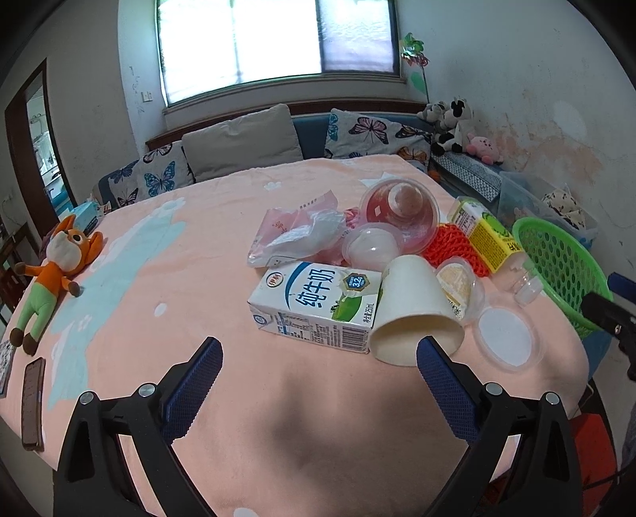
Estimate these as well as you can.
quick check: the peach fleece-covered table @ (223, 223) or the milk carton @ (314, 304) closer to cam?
the milk carton
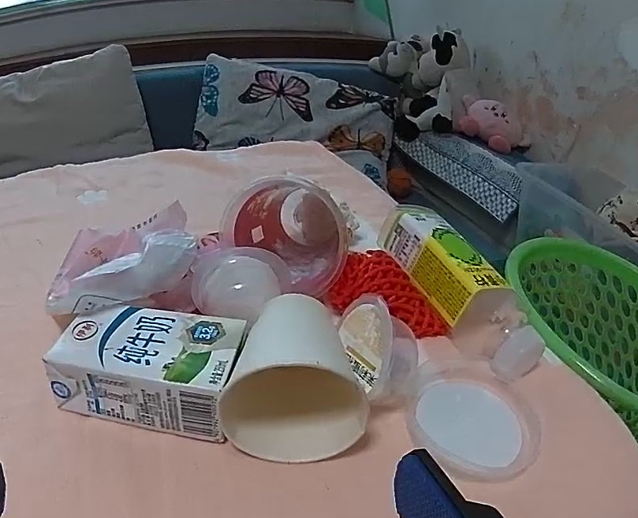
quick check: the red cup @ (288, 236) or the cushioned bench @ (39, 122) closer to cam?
the red cup
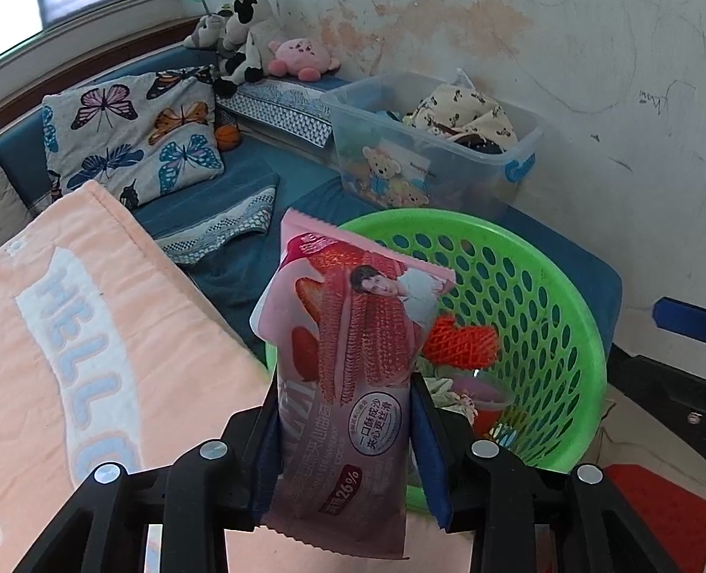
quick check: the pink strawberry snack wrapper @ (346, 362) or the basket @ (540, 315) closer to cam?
the pink strawberry snack wrapper
